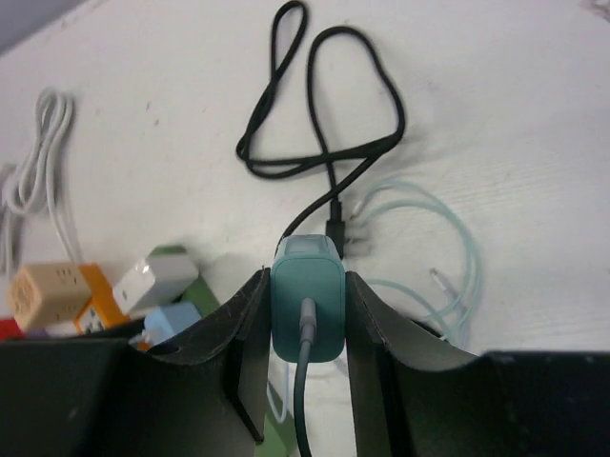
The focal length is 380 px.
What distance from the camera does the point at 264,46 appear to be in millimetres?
387

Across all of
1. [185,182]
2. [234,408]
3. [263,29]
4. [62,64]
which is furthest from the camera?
[62,64]

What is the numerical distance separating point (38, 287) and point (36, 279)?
10 millimetres

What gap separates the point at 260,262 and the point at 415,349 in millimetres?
315

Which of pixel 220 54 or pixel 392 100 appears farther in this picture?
pixel 220 54

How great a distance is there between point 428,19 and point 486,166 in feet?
0.46

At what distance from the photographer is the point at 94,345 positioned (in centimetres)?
3.4

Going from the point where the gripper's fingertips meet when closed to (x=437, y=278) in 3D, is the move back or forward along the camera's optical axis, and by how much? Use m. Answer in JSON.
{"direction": "forward", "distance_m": 0.160}

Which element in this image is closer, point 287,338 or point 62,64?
point 287,338

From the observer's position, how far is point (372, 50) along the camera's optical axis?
32.4 centimetres

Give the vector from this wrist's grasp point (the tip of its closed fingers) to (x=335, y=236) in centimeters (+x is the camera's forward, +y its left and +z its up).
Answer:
(16.6, -2.1, 1.6)

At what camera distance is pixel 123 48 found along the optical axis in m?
0.47

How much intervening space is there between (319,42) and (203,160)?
0.17 m

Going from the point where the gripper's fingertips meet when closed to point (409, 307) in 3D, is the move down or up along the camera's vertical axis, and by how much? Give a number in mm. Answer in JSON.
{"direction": "down", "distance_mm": 45}

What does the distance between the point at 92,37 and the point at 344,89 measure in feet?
1.24

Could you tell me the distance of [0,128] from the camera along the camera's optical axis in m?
0.58

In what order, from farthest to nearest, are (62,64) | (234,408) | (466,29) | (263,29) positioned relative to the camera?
(62,64) > (263,29) > (466,29) > (234,408)

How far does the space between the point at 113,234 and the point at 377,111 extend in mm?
355

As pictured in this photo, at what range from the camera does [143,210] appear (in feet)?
1.48

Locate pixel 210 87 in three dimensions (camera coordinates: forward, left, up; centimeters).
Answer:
(41.4, 11.4, 16.4)

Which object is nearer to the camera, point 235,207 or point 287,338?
point 287,338

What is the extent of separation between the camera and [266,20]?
38.7 cm

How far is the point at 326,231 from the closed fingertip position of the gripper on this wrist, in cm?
17.3

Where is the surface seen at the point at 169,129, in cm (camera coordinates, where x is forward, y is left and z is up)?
(43.6, 16.8, 12.2)

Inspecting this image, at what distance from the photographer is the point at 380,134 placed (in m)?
0.34

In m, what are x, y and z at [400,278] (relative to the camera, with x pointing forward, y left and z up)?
(0.326, -0.076, -0.038)

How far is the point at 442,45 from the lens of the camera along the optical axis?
31.6 cm
